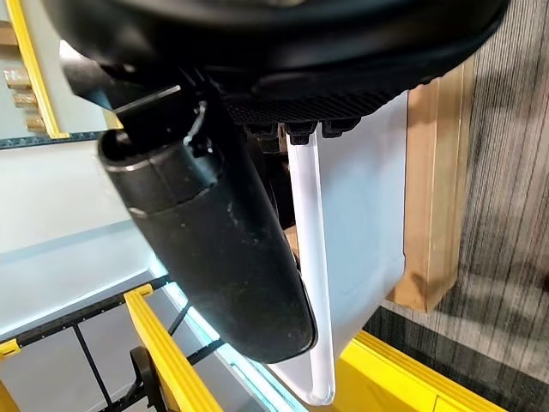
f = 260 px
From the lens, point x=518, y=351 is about 55 cm away.
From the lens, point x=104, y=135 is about 6 cm away.
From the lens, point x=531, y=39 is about 43 cm away.
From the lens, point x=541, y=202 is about 47 cm away.
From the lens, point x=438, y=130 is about 46 cm away.
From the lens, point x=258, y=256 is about 8 cm away.
